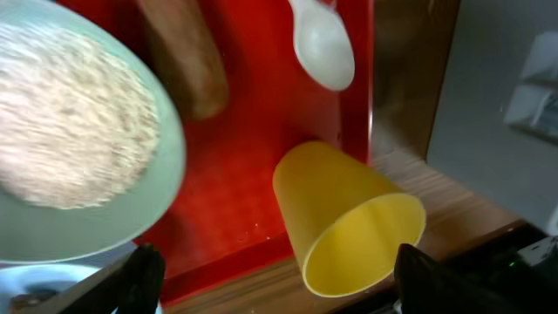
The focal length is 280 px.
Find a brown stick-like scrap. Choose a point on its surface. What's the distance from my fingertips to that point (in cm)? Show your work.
Where the fingertips would meet: pixel (277, 258), depth ≈ 9.5 cm
Brown stick-like scrap: pixel (186, 53), depth ≈ 12.8 cm
Forward = object depth - fingertip depth = 12.8 - 9.5 = 3.3 cm
Right of the fingertips ≈ -4.2 cm
Down from the fingertips ≈ -8.1 cm
Straight-line distance = √(forward² + right² + down²) = √(3.3² + (-4.2)² + (-8.1)²) = 9.7 cm
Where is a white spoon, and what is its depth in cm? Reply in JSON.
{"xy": [324, 45], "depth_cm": 16.8}
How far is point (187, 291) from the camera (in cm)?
23.1
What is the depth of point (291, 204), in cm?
17.3
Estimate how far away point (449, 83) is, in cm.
22.4
